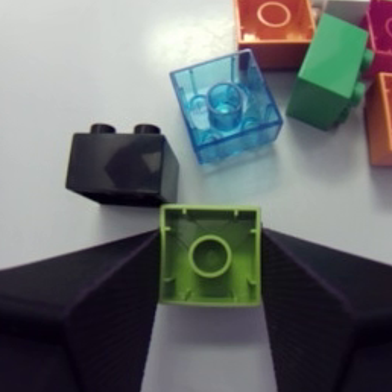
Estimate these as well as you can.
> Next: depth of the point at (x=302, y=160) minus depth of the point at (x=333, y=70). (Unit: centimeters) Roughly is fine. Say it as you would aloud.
three centimetres
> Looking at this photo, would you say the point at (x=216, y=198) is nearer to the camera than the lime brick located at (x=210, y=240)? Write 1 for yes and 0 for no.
0
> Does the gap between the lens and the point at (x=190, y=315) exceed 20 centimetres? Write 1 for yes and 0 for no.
0
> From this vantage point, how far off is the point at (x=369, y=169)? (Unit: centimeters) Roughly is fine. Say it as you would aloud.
thirteen centimetres
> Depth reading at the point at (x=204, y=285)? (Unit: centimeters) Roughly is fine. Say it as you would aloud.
eleven centimetres
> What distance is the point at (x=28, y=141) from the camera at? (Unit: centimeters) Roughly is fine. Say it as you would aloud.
fourteen centimetres
